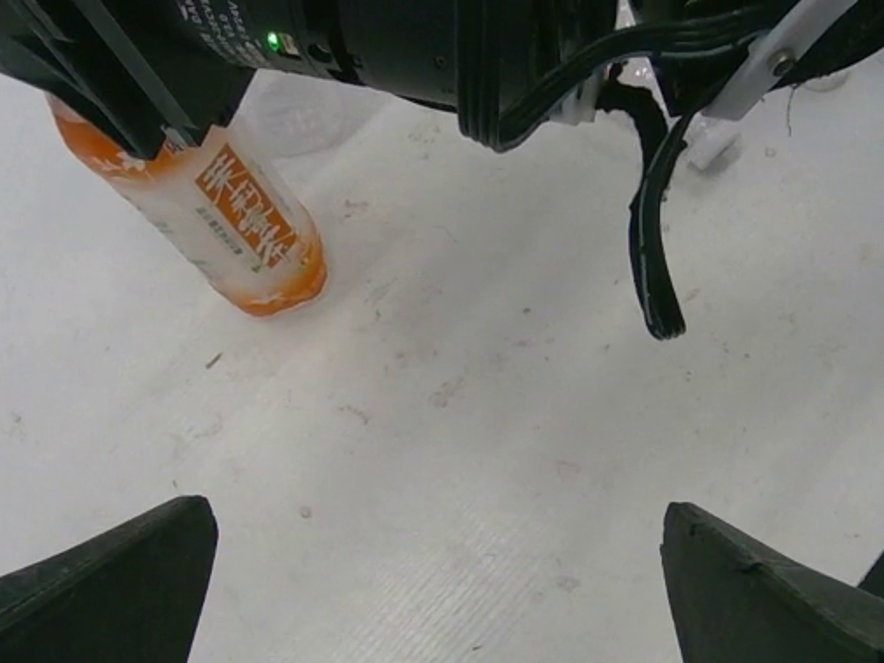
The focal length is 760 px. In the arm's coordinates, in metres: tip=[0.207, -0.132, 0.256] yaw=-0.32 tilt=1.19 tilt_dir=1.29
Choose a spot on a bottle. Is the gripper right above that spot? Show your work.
Bottle: pixel (226, 210)
Where the gripper would land: (502, 607)
Gap right in the image ≈ -0.116 m
Gap up in the image ≈ 0.165 m
Image right, in the arm's axes = (cos(yaw), sin(yaw)) = (cos(-0.32), sin(-0.32)) = (0.949, -0.315)
Image up, in the arm's axes = (-sin(yaw), cos(yaw)) = (0.315, 0.949)
Move = gap right * image right + gap up * image up = -0.116 * (0.949, -0.315) + 0.165 * (0.315, 0.949) = (-0.058, 0.193) m
Goal = tip + move = (0.207, -0.132) + (-0.058, 0.193) = (0.149, 0.061) m
Distance to move = sqrt((-0.058)^2 + 0.193^2) = 0.202 m
Lined up (within 0.02 m)? 0.202 >= 0.02, so no
